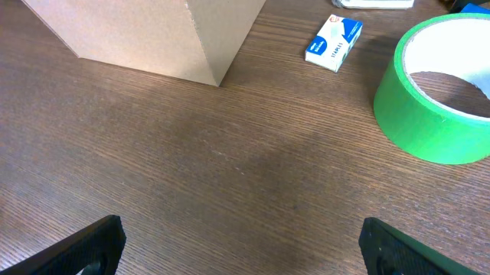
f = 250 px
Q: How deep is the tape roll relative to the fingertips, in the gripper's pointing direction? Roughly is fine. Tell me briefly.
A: I'd say 6 cm.
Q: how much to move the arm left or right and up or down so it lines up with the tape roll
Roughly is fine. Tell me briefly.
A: The offset is 12 cm right and 1 cm up.
